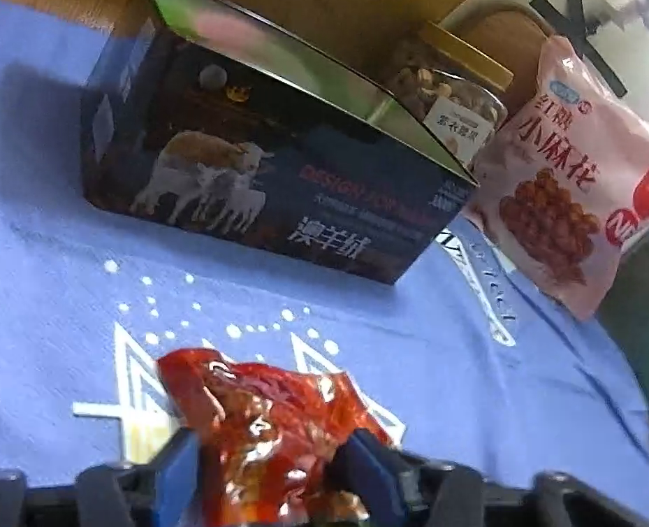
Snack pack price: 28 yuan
Operator: Could you estimate how far the red packet located at (270, 442) is from the camera, in meters? Roughly is fine.
Robot: 0.14
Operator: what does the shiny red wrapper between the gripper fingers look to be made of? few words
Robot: Shiny plastic film
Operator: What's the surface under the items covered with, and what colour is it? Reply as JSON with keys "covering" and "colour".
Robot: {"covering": "cloth", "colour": "blue"}
Operator: Of the spot at pixel (524, 175) and the spot at pixel (117, 244), which one is farther from the camera?
Robot: spot at pixel (524, 175)
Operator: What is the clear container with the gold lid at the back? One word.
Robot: Jar
Operator: What distance separates the soft pink pouch located at (577, 176) from the camera, in meters? Roughly is fine.
Robot: 0.48
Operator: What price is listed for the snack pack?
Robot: The snack pack is listed at 28 yuan.
Operator: Is the dark box located at (270, 176) further away from the camera than the spot at pixel (164, 138)?
Robot: yes
